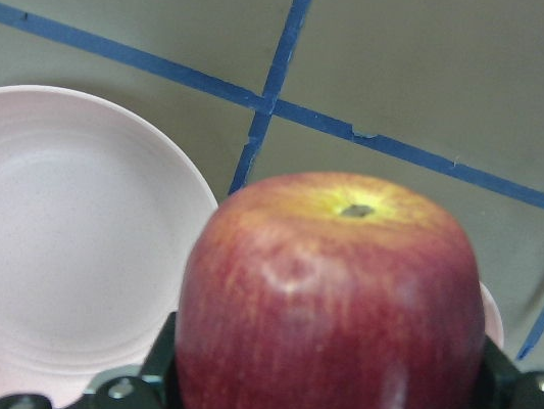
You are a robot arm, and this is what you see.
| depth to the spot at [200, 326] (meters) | 0.11 |
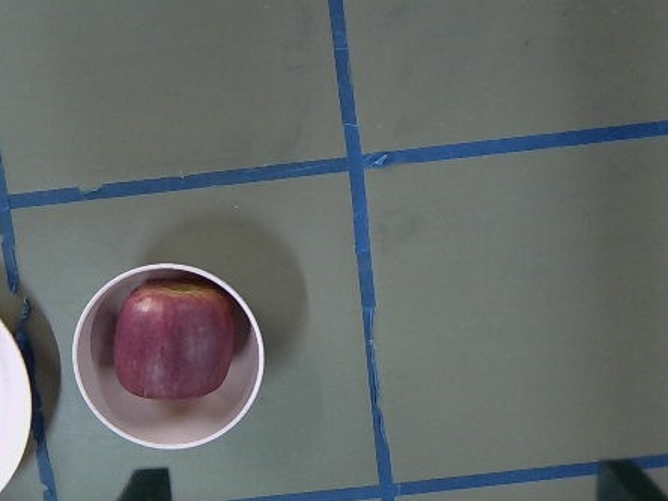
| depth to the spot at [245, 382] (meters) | 0.47 |
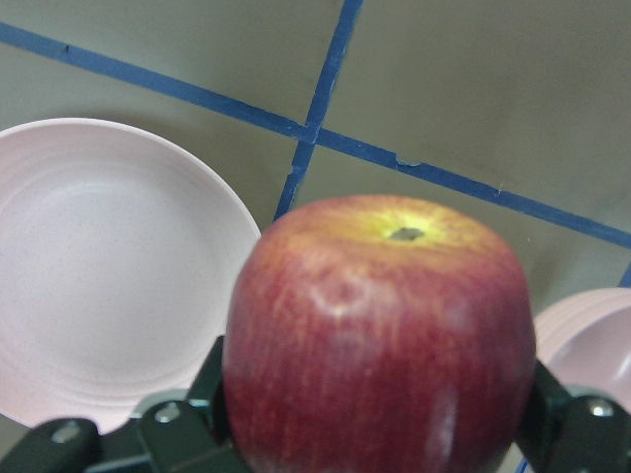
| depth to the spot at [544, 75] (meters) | 0.29 |
